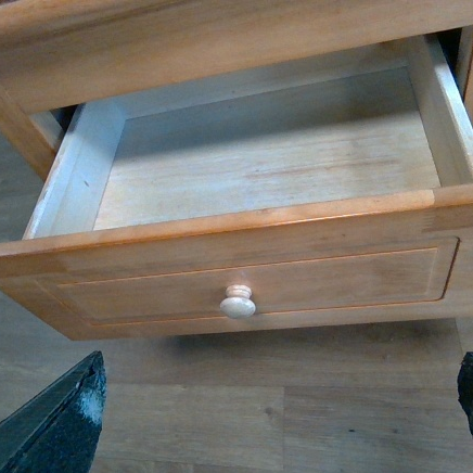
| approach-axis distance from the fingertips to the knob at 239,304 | 0.170 m |
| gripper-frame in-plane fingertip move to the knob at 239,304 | 0.008 m to the left, 0.103 m down |
